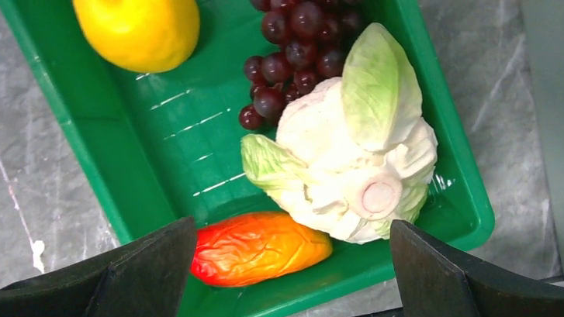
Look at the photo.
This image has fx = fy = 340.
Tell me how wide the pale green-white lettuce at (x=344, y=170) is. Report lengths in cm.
11.1
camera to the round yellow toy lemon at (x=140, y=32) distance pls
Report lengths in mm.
210
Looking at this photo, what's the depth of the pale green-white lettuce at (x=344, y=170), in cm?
20.5
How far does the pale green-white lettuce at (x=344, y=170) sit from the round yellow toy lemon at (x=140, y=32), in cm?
15.4
